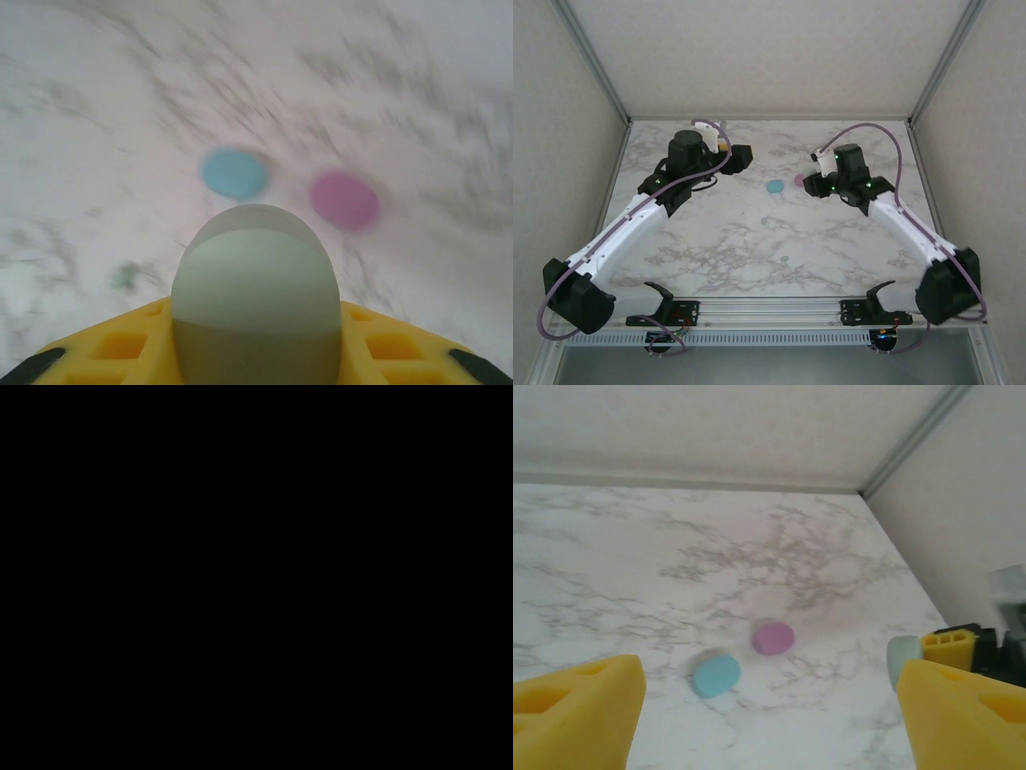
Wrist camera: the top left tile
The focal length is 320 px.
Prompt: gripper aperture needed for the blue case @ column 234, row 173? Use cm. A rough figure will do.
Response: About 4 cm

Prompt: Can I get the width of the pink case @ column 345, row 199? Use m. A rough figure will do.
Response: About 0.06 m

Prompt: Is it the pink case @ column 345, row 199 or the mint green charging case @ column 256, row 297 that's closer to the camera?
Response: The mint green charging case

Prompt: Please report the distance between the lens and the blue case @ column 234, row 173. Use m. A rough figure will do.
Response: About 0.28 m

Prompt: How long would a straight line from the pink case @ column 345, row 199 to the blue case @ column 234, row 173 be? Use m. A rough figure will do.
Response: About 0.10 m

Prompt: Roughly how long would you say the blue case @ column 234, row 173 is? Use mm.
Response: About 61 mm

